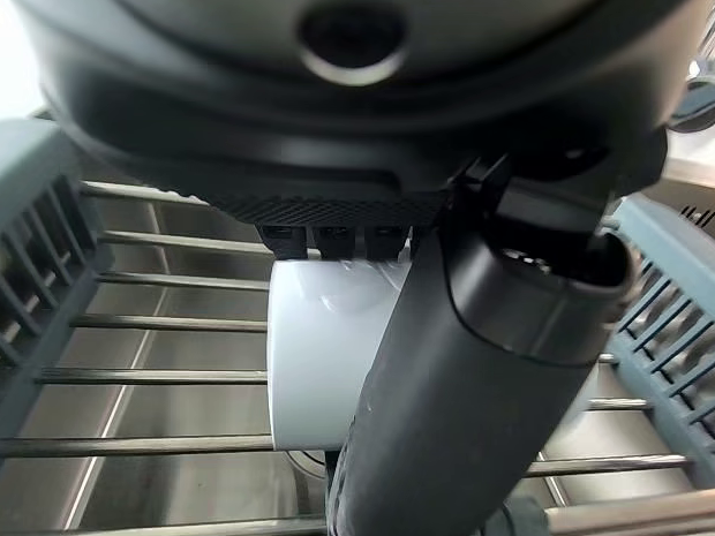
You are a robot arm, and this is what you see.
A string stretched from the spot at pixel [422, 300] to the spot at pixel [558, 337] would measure 2.9 cm.
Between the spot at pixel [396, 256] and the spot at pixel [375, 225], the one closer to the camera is the spot at pixel [375, 225].
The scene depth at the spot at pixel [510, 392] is 7.4 cm.
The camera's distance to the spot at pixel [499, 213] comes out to 6.6 cm.
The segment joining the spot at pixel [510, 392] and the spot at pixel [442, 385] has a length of 1.5 cm.
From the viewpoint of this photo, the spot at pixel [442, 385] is 8.0 cm away.
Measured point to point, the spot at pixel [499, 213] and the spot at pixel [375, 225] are 3.9 cm apart.
